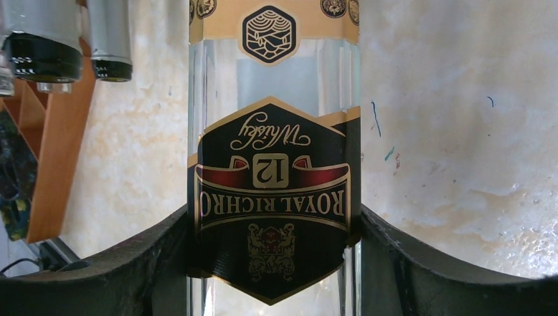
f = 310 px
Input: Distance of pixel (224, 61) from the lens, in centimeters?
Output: ~10.4 cm
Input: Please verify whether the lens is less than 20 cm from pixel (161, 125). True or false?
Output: false
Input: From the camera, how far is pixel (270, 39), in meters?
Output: ~0.102 m
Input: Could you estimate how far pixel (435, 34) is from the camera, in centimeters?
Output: ~18.5 cm
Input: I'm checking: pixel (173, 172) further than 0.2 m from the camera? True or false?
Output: true
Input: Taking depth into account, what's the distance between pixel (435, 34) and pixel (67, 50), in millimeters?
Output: ~199 mm
